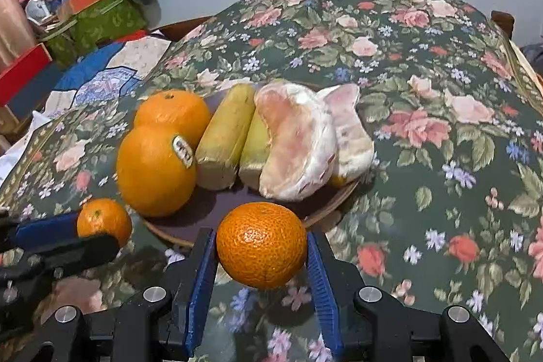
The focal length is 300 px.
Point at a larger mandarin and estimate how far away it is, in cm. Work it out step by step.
Pixel: (262, 245)
Edges: (216, 245), (307, 245)
Apparent span = 307 - 216 = 91 px
Physical span ≈ 3.4 cm
Distance from the camera = focal length * physical span / apparent span = 300 * 3.4 / 91 = 11.2 cm
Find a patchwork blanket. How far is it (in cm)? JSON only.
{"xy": [112, 71], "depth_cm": 85.7}
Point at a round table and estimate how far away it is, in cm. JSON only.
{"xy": [486, 154], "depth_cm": 19.0}
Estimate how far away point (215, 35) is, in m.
0.52
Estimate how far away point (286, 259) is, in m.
0.10
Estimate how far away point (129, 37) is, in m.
0.97
